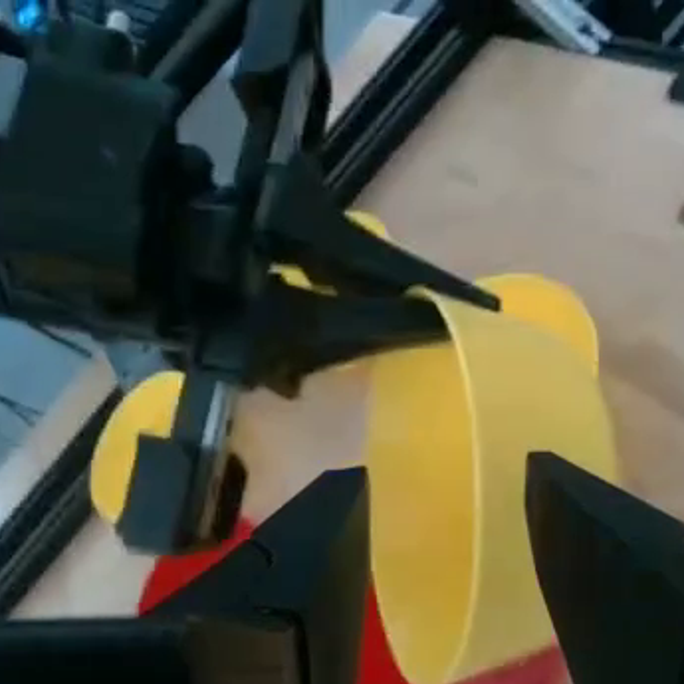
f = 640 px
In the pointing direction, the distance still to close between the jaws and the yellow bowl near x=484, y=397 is 6cm.
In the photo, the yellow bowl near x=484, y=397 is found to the right of the gripper.
